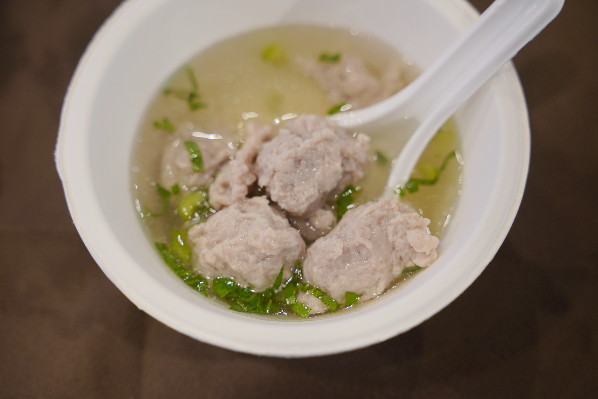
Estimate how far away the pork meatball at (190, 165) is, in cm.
41.1
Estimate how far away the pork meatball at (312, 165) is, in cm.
38.5
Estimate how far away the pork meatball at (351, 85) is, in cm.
42.0
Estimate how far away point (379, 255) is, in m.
0.367
